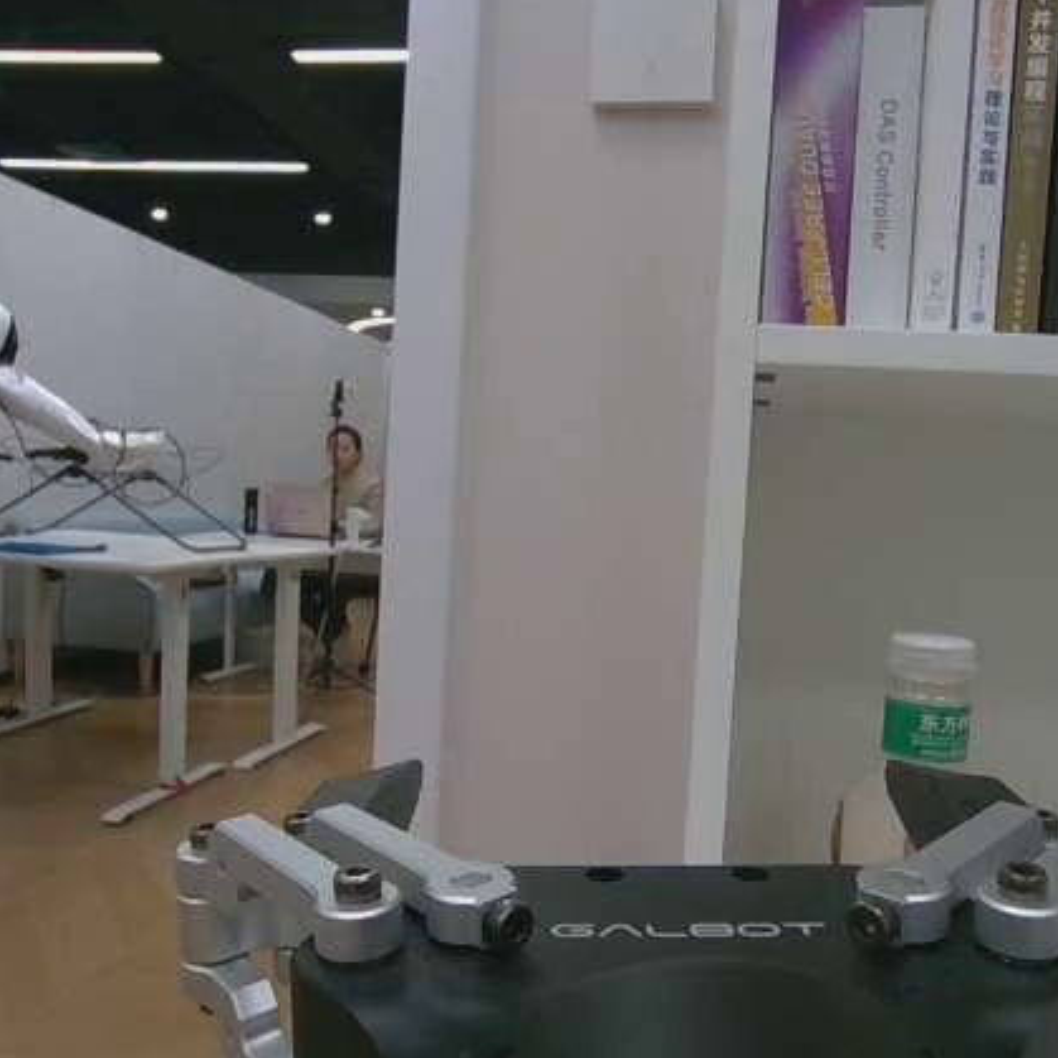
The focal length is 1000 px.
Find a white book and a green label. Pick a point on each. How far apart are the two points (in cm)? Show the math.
White book: pixel (895, 31), depth ≈ 49.2 cm
Green label: pixel (930, 733), depth ≈ 46.5 cm
Offset in the image plane ≈ 34.5 cm
Depth offset = 49.2 − 46.5 = 2.7 cm
Total distance = √(offset in the image plane² + depth offset²) = √(34.5² + 2.7²) = 34.6 cm
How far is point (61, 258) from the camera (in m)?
4.46
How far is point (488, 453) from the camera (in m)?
0.73
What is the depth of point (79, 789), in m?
3.04
